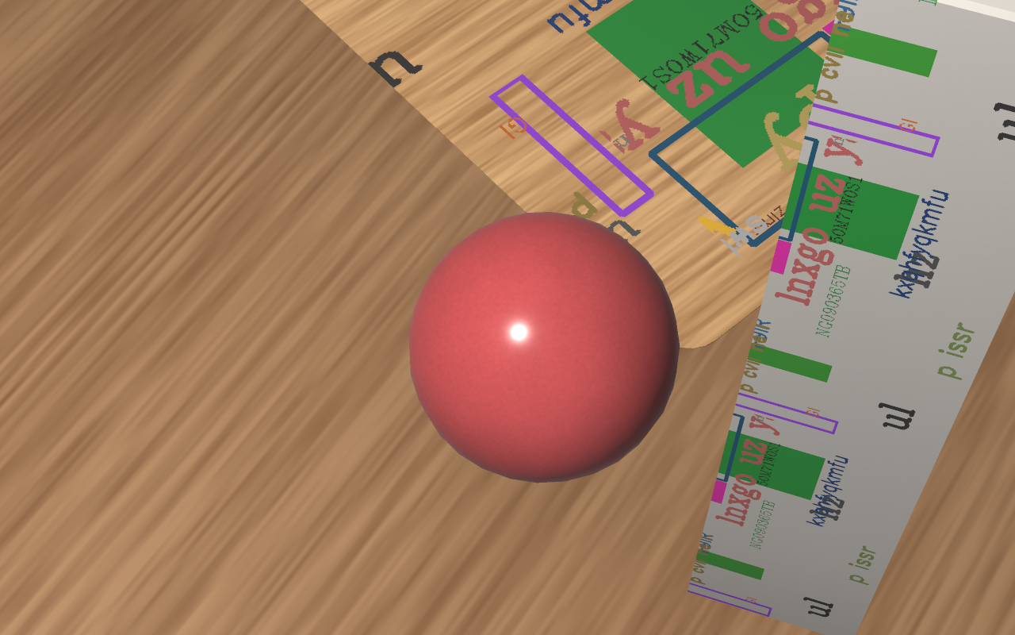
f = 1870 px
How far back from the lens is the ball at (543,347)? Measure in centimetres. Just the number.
36.5
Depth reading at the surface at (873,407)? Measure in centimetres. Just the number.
31.4
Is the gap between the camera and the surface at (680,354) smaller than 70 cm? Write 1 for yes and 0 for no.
1
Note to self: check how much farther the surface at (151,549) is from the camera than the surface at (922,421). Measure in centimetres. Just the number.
8.5
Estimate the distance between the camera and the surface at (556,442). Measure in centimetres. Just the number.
37.2
